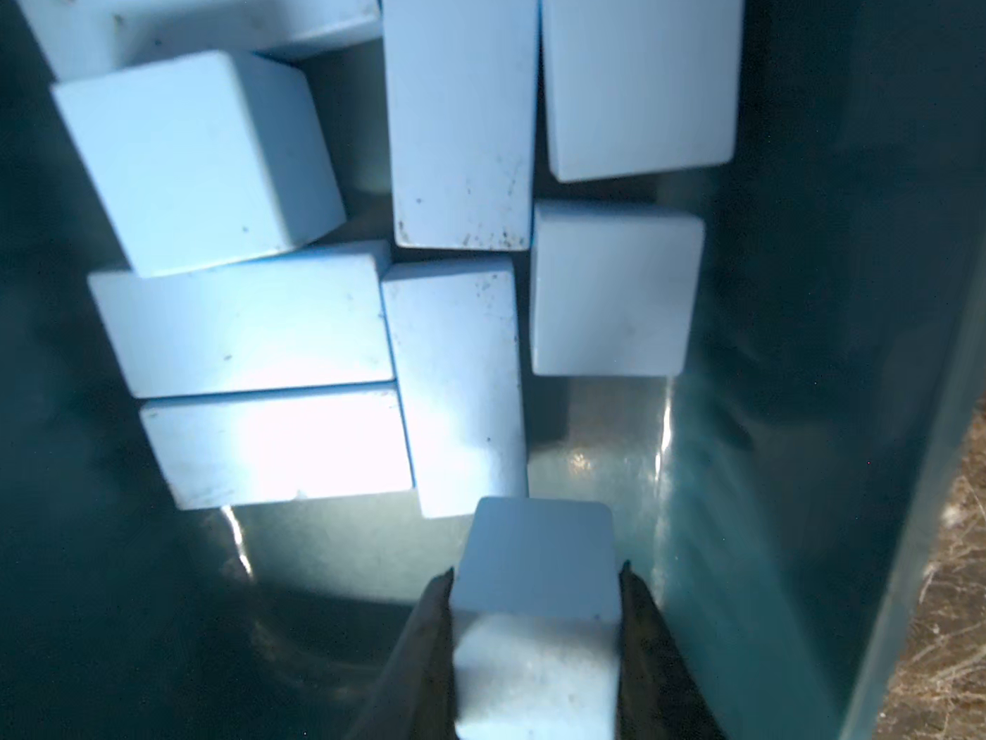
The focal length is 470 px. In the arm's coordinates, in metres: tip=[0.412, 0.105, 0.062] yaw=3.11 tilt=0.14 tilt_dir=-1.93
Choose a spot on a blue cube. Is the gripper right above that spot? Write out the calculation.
Blue cube: at (535, 553)
Going straight down, the gripper lands at: (530, 599)
Gap right in the image ≈ 0.001 m
Gap up in the image ≈ 0.011 m
Image right, in the arm's axes = (cos(yaw), sin(yaw)) = (cos(3.11), sin(3.11)) = (-1.000, 0.032)
Image up, in the arm's axes = (-sin(yaw), cos(yaw)) = (-0.032, -1.000)
Move = gap right · image right + gap up · image up = 0.001 · (-1.000, 0.032) + 0.011 · (-0.032, -1.000) = (-0.001, -0.011) m
Goal = tip + move = (0.412, 0.105) + (-0.001, -0.011) = (0.411, 0.094) m
Length of the move = √((-0.001)² + (-0.011)²) = 0.011 m
Lined up (within 0.02 m)? 0.011 < 0.02, so yes
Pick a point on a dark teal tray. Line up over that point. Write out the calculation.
Dark teal tray: at (881, 261)
Going straight down, the gripper lands at: (530, 599)
Gap right in the image ≈ 0.047 m
Gap up in the image ≈ 0.066 m
Image right, in the arm's axes = (cos(yaw), sin(yaw)) = (cos(3.11), sin(3.11)) = (-1.000, 0.032)
Image up, in the arm's axes = (-sin(yaw), cos(yaw)) = (-0.032, -1.000)
Move = gap right · image right + gap up · image up = 0.047 · (-1.000, 0.032) + 0.066 · (-0.032, -1.000) = (-0.049, -0.064) m
Goal = tip + move = (0.412, 0.105) + (-0.049, -0.064) = (0.363, 0.041) m
Length of the move = √((-0.049)² + (-0.064)²) = 0.081 m
Already lined up (within 0.02 m)? 0.081 ≥ 0.02, so no
